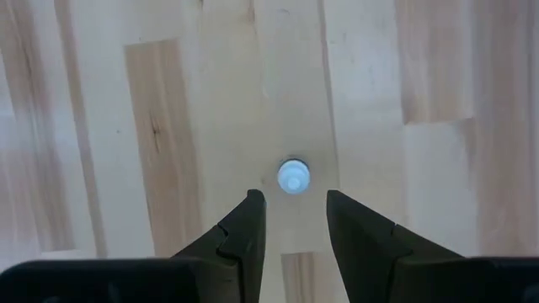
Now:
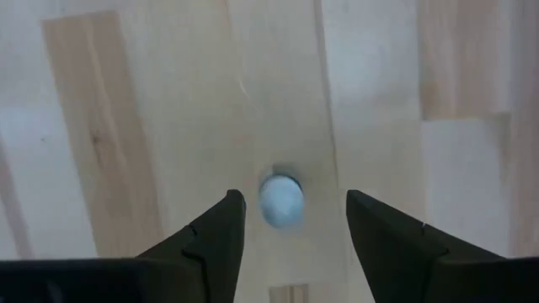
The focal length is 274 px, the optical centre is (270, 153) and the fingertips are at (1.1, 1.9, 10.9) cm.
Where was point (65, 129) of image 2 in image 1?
[133, 123]
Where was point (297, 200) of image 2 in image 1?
[306, 180]
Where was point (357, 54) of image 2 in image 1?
[353, 69]
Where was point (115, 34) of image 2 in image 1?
[176, 56]
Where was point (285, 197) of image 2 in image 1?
[297, 177]
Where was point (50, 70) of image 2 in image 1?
[127, 81]
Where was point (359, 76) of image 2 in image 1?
[355, 87]
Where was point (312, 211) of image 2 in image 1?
[317, 190]
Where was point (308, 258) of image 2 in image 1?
[313, 231]
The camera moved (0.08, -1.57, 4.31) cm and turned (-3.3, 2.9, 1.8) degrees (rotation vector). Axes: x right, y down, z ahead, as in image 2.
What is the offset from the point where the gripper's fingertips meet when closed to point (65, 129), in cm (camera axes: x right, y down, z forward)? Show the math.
Same point in image 1: (133, 123)
Lens distortion: small
Corrected for the turn = (133, 123) rotated by (3.3, -2.9, -1.8) degrees = (113, 111)
Disparity in x = 113 − 65 = 48 px
Pixels from centre = 113 − 270 = -157 px
Depth = (focal length × move right − pixels from centre × move ahead) / disparity = (274 × 0.08 − (-157) × 4.31) / 48 = (21.92 − (-676.67)) / 48 = 698.59 / 48 = 14.6 cm
Right of the camera ≈ -11.1 cm
Down from the camera ≈ -1.3 cm
Offset = (right, down, depth) − fingertips = (-11.1, -1.3, 14.6) − (1.1, 1.9, 10.9) = (-12.2, -3.2, 3.7) cm
Between the fingers? no
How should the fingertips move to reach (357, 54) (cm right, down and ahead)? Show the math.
Same point in image 1: (353, 69)
Lens distortion: small
Corrected for the turn = (353, 69) rotated by (3.3, -2.9, -1.8) degrees = (337, 50)
Disparity in x = 337 − 357 = -20 px
Pixels from centre = 337 − 270 = 67 px
Depth = (focal length × move right − pixels from centre × move ahead) / disparity = (274 × 0.08 − 67 × 4.31) / (-20) = (21.92 − 288.77) / (-20) = -266.85 / (-20) = 13.3 cm
Right of the camera = (x − centre x) × depth / focal length = (357 − 270) × 13.3 / 274 = 4.2 cm
Down from the camera = (y − centre y) × depth / focal length = (54 − 153) × 13.3 / 274 = -4.8 cm
Offset = (right, down, depth) − fingertips = (4.2, -4.8, 13.3) − (1.1, 1.9, 10.9) = (3.1, -6.7, 2.4) cm
Between the fingers? no
